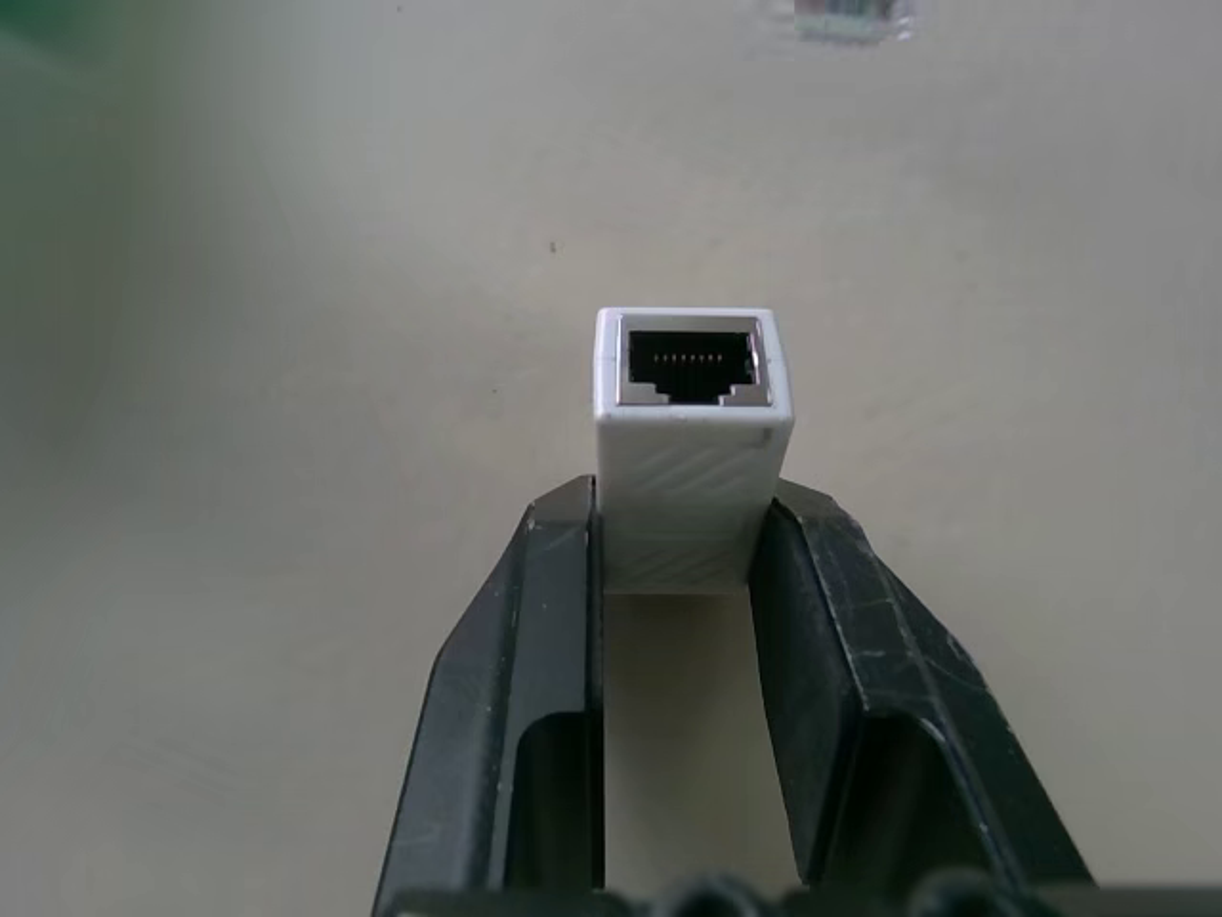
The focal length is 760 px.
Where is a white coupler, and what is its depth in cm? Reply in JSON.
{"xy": [688, 430], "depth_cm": 7.7}
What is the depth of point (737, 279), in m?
0.126
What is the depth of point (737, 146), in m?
0.137
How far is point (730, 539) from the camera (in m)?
0.089
